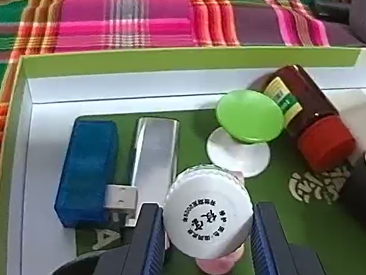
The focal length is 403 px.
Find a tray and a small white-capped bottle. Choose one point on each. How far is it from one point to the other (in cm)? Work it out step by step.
Tray: pixel (23, 125), depth ≈ 18.7 cm
Small white-capped bottle: pixel (206, 211), depth ≈ 11.3 cm
Difference in the image plane ≈ 9.4 cm
Depth difference = 18.7 - 11.3 = 7.4 cm
Straight-line distance = √(difference in the image plane² + depth difference²) = √(9.4² + 7.4²) = 12.0 cm
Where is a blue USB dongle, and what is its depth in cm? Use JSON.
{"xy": [87, 171], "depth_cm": 17.2}
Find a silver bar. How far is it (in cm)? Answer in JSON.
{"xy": [154, 153], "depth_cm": 19.2}
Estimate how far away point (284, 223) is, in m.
0.185
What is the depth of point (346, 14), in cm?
32.9
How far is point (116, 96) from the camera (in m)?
0.224
